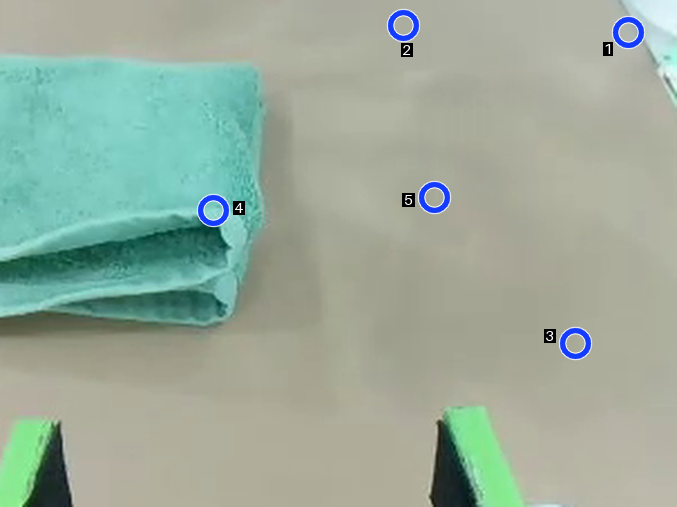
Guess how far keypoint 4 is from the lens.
36.5 centimetres
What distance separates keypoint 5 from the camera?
43.0 centimetres
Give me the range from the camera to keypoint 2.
53.4 centimetres
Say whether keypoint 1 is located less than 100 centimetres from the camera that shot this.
yes
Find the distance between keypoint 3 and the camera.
37.9 centimetres
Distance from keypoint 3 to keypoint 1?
29.8 centimetres
